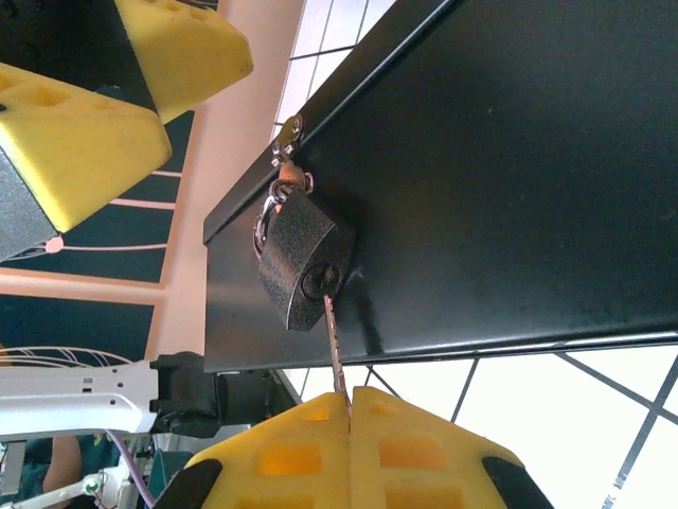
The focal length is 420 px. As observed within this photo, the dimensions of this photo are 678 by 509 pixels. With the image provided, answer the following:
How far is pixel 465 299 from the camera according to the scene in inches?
3.12

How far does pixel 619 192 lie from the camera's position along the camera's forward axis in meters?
0.061

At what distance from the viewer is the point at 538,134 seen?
71 mm

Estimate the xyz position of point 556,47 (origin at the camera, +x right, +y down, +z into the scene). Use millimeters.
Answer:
(37, -36, 71)

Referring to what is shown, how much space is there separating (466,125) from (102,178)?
0.098 m

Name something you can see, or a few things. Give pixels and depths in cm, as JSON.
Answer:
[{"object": "padlock", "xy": [302, 260], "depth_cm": 10.9}, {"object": "key", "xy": [333, 339], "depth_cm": 10.7}]

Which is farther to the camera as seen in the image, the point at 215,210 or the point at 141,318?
the point at 141,318

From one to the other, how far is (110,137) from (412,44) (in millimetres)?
83

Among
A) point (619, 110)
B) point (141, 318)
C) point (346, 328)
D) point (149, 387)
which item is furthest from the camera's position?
point (141, 318)

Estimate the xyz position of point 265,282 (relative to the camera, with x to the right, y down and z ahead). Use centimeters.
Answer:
(-2.2, 0.7, 12.4)

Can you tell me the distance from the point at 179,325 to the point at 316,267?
2.478 ft

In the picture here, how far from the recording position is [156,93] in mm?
199

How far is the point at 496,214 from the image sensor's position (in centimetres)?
7.6

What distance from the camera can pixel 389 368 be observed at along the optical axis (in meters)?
0.359

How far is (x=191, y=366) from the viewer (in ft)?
1.566

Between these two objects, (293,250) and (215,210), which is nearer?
(293,250)

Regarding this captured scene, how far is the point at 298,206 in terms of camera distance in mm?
120

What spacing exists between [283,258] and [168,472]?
0.725m
